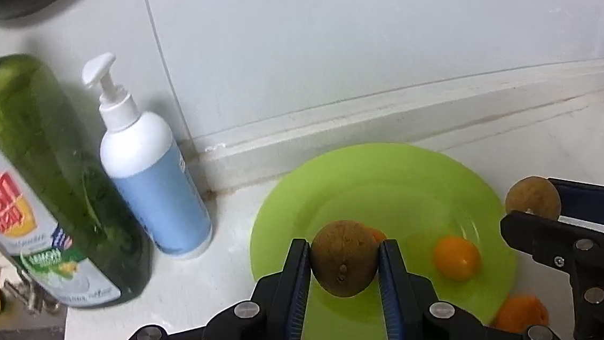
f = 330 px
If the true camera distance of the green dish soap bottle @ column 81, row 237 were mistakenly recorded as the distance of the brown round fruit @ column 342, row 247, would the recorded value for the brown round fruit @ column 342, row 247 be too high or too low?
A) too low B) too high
B) too high
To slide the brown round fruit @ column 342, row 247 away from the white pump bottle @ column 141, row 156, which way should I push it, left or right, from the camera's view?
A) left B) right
B) right
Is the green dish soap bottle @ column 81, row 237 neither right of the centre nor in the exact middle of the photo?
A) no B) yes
B) yes
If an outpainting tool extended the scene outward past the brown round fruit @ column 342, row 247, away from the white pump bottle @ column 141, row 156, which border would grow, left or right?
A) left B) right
B) right
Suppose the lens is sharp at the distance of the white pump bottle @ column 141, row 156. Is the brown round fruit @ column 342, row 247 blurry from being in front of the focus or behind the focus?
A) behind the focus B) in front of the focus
B) in front of the focus
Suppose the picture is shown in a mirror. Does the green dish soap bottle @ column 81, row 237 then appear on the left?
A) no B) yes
A) no
